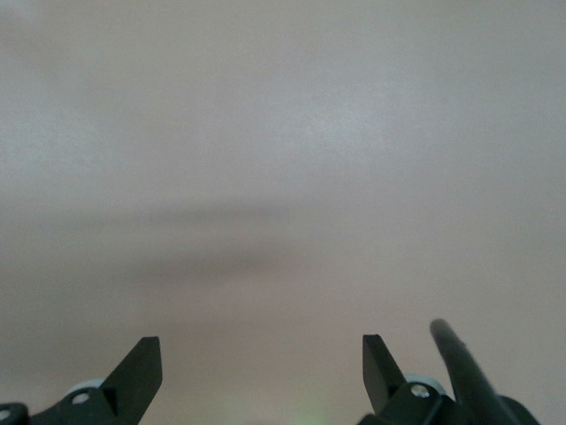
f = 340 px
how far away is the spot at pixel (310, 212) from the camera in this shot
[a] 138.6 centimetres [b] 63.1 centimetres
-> b
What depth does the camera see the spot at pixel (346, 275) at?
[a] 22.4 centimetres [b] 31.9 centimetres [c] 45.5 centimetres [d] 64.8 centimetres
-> d
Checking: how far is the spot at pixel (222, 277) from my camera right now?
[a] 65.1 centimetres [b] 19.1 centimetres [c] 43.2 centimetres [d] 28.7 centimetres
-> a
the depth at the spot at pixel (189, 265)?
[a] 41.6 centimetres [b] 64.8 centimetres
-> b
